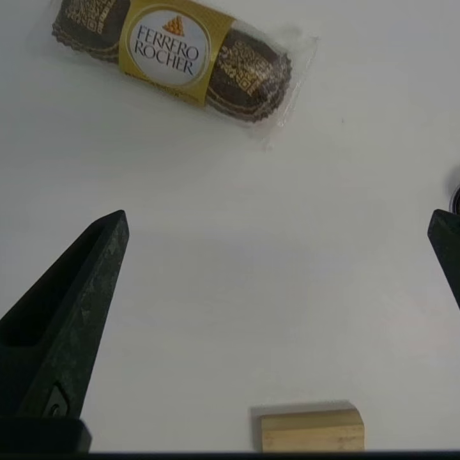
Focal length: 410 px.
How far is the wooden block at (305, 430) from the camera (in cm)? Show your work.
Physical size ≈ 6.0 cm
Opposite edges: (261, 431), (364, 430)
Size in the image = √((364 − 261)² + (431 − 430)²) = 103 px
Distance = focal length × physical size ÷ size in the image = 410 × 6.0 ÷ 103 = 23.9 cm
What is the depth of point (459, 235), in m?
0.106
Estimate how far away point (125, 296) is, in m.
0.238
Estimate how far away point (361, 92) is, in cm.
22.0
